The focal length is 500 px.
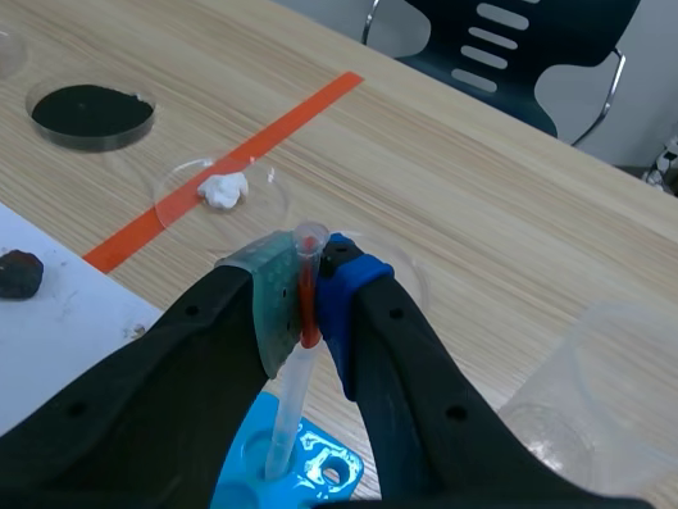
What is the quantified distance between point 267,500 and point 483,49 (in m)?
1.106

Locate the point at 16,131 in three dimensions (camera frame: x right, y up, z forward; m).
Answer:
(-0.229, 0.088, 0.359)

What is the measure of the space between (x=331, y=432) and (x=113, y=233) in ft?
0.598

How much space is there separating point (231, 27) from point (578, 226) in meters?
0.390

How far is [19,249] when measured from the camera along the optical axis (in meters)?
0.298

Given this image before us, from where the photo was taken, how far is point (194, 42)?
48.1 centimetres

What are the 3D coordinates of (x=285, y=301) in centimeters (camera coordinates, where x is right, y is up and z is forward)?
(-1.2, -1.0, 10.9)

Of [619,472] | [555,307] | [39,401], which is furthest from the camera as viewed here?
[555,307]

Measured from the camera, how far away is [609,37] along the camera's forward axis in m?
0.929

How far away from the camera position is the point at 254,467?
0.178 meters

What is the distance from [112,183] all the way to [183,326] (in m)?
0.300

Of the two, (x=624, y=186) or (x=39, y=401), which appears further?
(x=624, y=186)

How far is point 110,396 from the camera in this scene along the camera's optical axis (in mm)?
66

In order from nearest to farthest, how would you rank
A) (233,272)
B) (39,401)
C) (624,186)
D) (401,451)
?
(401,451) → (233,272) → (39,401) → (624,186)

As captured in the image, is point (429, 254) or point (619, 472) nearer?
point (619, 472)

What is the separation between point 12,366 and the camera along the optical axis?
0.254 metres

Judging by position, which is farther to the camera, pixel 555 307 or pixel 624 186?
pixel 624 186

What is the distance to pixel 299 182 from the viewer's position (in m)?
0.382

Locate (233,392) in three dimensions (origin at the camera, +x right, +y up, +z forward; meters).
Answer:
(-0.019, -0.026, 0.094)

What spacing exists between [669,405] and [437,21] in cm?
96.2

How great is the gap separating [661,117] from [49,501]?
74.57 inches

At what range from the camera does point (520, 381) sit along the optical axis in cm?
30.8

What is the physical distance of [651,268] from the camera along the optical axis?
0.402 meters
